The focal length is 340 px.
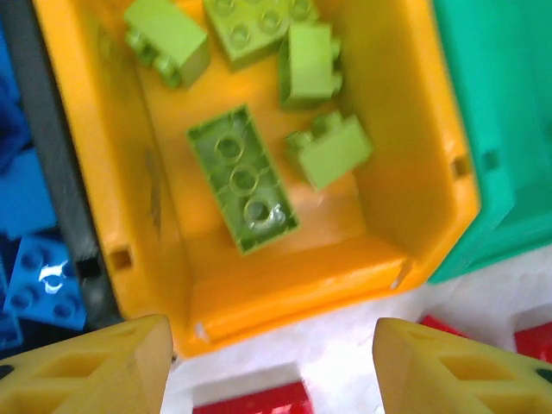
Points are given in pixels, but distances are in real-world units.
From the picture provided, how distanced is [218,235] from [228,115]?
63 millimetres

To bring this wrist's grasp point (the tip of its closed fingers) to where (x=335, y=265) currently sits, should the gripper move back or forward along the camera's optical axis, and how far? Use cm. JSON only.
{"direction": "forward", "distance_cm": 6.4}

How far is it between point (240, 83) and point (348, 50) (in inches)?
2.22

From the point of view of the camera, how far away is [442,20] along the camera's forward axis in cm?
11.1

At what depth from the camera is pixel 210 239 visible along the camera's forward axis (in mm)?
178

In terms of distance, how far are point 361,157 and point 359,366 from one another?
0.123 metres

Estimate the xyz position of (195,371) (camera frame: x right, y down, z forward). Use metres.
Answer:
(-0.041, 0.089, 0.185)

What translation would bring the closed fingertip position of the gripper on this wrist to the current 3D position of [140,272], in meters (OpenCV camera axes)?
(-0.040, -0.016, 0.008)

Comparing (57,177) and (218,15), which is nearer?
(57,177)

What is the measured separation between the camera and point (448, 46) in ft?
0.367

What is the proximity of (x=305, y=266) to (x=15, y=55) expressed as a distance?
0.133 metres

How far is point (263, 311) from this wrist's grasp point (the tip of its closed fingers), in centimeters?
5.1

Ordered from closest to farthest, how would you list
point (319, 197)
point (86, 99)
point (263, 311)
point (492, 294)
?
point (86, 99)
point (263, 311)
point (319, 197)
point (492, 294)

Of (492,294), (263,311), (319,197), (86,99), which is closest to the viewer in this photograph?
(86,99)

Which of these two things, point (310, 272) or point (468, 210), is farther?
point (310, 272)

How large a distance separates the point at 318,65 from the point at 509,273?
17.2cm

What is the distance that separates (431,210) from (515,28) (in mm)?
152

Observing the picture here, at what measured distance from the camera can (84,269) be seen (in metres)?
0.100

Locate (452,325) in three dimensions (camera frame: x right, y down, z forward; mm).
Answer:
(110, 70, 204)

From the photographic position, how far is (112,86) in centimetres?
11.5

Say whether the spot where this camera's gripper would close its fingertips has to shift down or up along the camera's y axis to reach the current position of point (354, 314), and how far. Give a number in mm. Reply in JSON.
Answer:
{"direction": "down", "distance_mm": 26}

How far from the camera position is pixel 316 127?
158 mm

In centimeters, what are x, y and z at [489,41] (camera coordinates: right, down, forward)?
(12.8, -9.8, 19.5)

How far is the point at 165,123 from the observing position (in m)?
0.173

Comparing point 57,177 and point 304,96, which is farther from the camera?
point 304,96

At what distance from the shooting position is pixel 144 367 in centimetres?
7.6

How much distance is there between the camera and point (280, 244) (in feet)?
0.604
